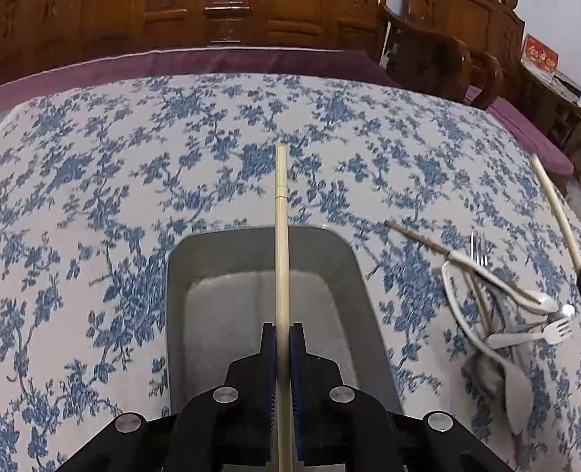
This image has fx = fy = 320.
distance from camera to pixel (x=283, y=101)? The camera is 45.6 centimeters from pixel (x=283, y=101).
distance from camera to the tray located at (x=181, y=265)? The camera is 20.2 centimeters from the tray located at (x=181, y=265).
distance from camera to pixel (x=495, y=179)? The camera is 42.2 centimeters from pixel (x=495, y=179).
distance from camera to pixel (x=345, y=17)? The camera is 97.9 centimeters from pixel (x=345, y=17).
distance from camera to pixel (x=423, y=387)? The camera is 20.5 centimeters from pixel (x=423, y=387).
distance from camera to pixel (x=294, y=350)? The camera is 10.2 centimeters from pixel (x=294, y=350).
